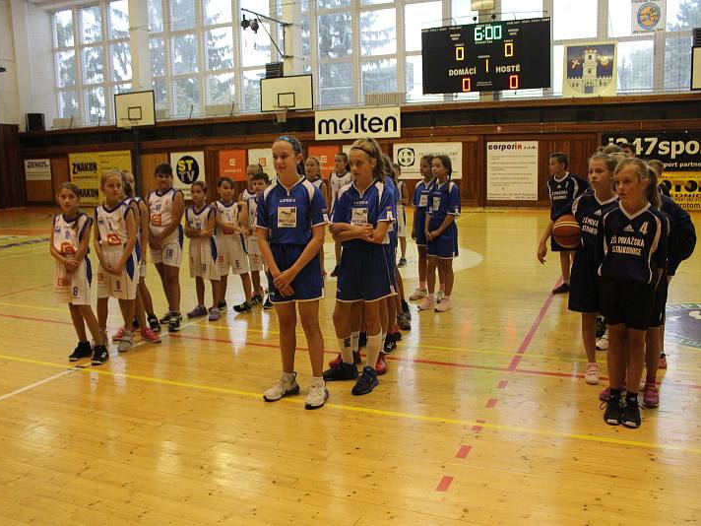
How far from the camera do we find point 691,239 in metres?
4.06

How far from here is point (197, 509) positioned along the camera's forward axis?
311 cm

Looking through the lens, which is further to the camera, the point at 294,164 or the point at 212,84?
the point at 212,84

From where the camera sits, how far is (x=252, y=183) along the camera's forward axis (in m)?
7.25

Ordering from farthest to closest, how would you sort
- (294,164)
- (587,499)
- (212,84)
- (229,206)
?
(212,84), (229,206), (294,164), (587,499)

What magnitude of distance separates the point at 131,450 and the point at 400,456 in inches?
63.5

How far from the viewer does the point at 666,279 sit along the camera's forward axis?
4078mm

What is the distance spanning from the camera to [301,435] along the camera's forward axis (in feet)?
12.9

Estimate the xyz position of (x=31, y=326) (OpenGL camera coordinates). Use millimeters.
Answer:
(-3525, -701, -6973)

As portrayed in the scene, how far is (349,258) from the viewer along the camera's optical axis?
4508mm

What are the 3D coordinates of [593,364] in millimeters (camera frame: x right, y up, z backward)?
(1811, -760, -4715)

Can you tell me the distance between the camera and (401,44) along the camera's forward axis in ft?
68.1

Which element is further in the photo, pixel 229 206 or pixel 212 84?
pixel 212 84

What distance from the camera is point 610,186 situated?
14.4 ft

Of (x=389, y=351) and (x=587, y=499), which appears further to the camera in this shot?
(x=389, y=351)

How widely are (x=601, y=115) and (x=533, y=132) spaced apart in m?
1.79

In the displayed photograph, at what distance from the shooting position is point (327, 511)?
3049mm

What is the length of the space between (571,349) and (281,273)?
111 inches

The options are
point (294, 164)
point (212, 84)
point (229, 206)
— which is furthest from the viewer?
point (212, 84)

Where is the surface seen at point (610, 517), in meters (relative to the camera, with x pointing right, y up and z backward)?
(1.19, -1.17, -2.90)

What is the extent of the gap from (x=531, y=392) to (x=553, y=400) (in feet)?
0.65

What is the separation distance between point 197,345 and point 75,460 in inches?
94.1

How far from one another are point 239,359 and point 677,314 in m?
4.39
